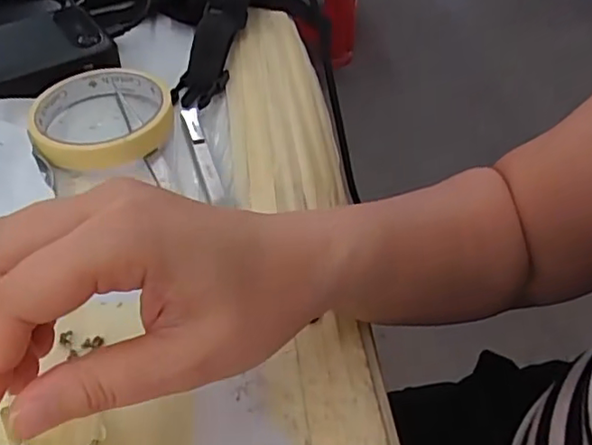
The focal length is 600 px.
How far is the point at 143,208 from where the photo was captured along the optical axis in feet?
0.600

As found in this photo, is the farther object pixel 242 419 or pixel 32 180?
pixel 32 180

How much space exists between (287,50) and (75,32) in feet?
0.501

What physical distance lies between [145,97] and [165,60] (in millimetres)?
78

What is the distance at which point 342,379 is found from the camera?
27.2 centimetres

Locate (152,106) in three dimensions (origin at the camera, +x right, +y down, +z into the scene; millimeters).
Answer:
(-97, -78, 403)

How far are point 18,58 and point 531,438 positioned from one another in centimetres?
39.4

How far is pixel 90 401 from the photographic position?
178mm

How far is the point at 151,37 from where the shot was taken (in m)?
0.461

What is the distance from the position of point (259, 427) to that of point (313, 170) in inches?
6.41

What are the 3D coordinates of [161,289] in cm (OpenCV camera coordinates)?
(-4.2, 2.1, 18.6)

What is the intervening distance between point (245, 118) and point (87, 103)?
0.109m

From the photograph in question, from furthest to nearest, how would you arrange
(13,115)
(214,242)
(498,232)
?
(13,115) > (498,232) > (214,242)

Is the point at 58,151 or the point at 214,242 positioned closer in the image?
the point at 214,242

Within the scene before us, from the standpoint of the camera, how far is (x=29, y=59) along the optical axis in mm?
387

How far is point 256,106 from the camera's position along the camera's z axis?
0.400 meters

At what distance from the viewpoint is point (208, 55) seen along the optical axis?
423 millimetres

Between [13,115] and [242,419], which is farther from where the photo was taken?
[13,115]

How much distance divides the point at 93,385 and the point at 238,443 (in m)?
0.090

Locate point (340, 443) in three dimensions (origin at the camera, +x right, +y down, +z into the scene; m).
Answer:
(0.018, 0.092, 0.250)

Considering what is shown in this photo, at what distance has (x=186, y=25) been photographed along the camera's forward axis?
47.5cm

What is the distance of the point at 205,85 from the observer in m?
0.419

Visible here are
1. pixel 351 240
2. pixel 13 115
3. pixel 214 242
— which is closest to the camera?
pixel 214 242
